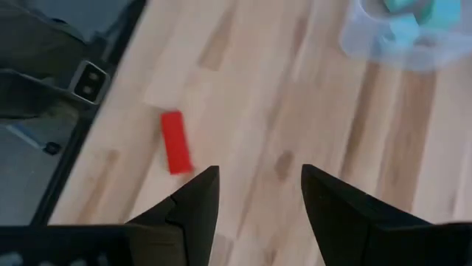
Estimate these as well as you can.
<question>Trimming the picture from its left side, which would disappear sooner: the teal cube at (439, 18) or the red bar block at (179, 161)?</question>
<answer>the red bar block</answer>
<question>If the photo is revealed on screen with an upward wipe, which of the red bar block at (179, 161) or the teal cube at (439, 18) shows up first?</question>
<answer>the red bar block</answer>
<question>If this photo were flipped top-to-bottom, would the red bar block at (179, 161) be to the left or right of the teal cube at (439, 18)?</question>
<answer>left</answer>
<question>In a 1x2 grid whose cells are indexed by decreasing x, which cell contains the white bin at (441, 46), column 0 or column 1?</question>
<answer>column 0</answer>
